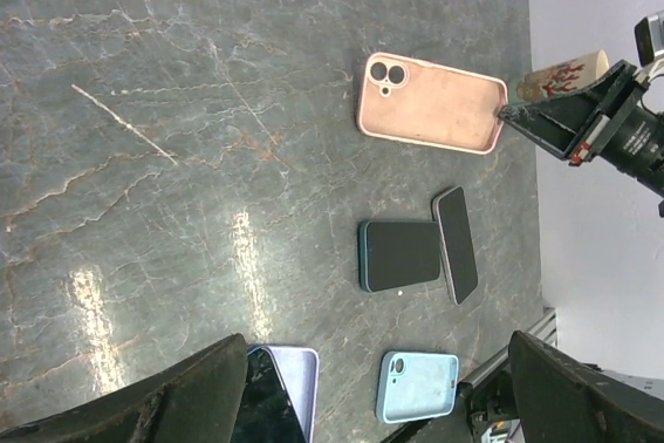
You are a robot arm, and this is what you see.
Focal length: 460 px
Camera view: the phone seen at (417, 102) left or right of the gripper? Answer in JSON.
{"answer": "right"}
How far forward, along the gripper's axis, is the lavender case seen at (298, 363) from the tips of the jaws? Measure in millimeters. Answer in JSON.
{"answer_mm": 112}
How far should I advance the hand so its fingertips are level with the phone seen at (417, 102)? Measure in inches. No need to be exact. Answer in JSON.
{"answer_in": 14}
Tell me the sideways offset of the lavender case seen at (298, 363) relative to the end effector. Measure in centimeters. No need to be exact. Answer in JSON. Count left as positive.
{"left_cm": 7}
